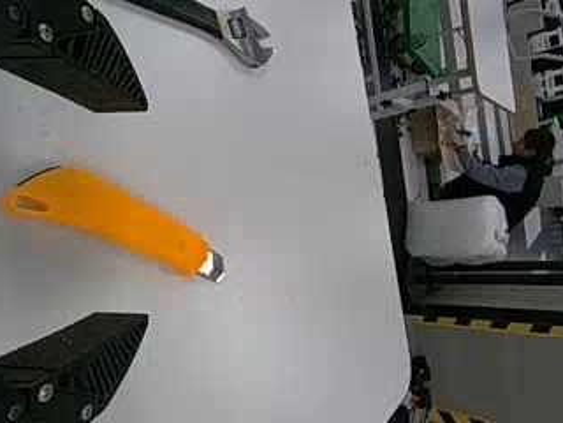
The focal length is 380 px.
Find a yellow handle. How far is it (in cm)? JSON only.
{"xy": [67, 198], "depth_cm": 20.1}
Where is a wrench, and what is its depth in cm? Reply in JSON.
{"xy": [229, 25], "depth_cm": 31.6}
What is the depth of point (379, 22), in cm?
243.4
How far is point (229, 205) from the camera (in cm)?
31.3
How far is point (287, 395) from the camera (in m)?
0.343
